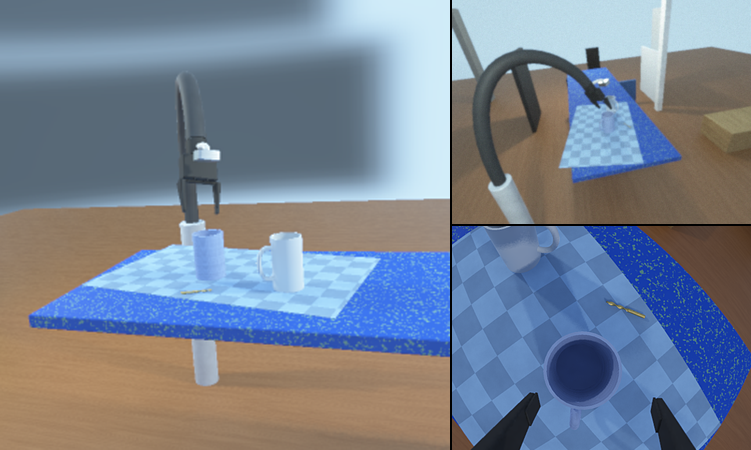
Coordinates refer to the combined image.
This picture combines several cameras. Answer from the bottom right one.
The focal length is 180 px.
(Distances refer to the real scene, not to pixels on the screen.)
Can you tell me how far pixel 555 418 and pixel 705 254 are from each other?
1405 millimetres

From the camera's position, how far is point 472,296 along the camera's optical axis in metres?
0.252

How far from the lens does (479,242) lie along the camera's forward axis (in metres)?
0.263

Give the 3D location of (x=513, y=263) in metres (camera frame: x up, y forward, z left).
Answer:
(0.112, 0.238, 0.134)

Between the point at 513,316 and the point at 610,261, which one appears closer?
the point at 513,316

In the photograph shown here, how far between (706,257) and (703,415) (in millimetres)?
1246

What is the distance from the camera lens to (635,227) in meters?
0.320

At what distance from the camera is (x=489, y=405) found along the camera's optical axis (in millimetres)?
238

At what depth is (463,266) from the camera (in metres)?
0.254

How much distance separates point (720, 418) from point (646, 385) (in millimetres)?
202

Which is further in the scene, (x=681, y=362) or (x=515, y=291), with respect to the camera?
(x=681, y=362)

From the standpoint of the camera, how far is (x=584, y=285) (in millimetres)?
286

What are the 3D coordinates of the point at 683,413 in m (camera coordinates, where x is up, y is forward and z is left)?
(-0.138, 0.287, -0.147)

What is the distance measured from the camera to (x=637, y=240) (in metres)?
0.316

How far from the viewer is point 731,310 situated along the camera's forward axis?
3.541ft

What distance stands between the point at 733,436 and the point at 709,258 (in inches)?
53.32

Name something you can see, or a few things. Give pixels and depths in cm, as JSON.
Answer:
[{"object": "mug", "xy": [582, 372], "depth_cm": 26.5}]
